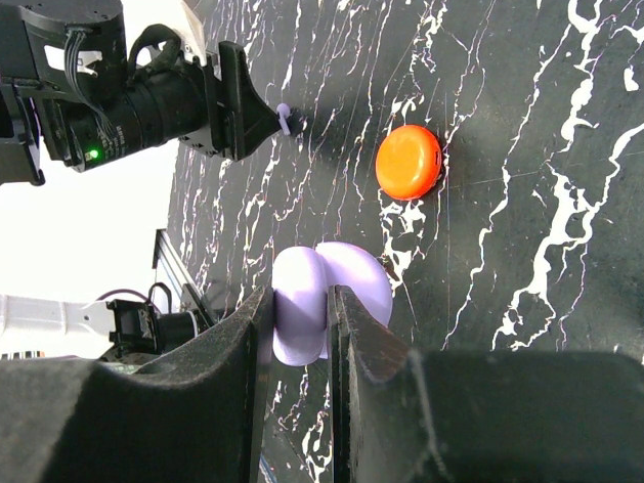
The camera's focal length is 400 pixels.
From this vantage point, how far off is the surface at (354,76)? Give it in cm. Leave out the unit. 33.6
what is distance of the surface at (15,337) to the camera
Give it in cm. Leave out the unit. 44.9
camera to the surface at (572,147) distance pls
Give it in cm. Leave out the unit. 19.7
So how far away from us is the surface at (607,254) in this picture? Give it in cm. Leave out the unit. 18.4
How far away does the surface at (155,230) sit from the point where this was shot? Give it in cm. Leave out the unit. 84.6
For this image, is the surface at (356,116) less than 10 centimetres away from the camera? No
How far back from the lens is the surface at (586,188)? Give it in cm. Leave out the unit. 19.2
